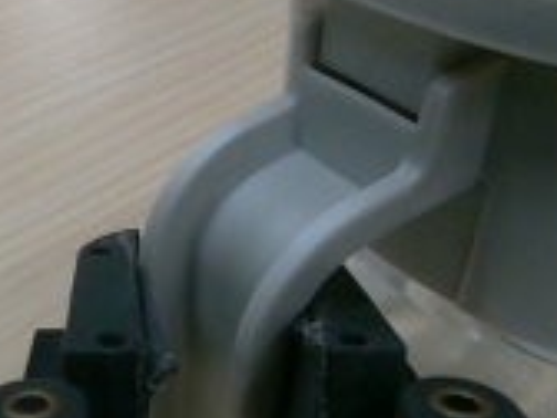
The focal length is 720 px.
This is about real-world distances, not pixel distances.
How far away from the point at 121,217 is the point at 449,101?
15.1 cm

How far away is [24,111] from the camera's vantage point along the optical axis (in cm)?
25.7

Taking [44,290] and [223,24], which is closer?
[44,290]

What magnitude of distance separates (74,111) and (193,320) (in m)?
0.185

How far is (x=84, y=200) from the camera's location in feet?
0.717

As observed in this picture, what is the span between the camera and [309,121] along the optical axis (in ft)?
0.307

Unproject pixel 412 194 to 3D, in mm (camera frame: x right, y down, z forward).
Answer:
(14, -2, 82)

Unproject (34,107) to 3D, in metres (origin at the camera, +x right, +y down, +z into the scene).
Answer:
(-0.091, -0.038, 0.260)

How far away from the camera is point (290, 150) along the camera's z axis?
9.6 cm

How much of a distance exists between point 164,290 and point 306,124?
0.028 m

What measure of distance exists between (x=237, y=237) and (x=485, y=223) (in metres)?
0.028

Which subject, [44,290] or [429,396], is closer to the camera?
[429,396]

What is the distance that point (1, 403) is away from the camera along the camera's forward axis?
0.065m

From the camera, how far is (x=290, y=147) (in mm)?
96

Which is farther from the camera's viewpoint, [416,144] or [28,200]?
[28,200]

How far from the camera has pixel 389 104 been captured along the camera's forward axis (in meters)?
0.087

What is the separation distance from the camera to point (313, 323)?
0.081 m

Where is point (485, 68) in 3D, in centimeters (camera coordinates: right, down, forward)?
(2.0, -1.4, 7.7)

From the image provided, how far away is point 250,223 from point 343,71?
0.021 metres

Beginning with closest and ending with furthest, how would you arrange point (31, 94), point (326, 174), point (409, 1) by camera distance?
point (409, 1), point (326, 174), point (31, 94)

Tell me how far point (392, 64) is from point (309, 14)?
13mm

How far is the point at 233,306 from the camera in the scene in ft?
0.291

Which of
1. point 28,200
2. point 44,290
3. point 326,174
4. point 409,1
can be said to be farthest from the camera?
point 28,200
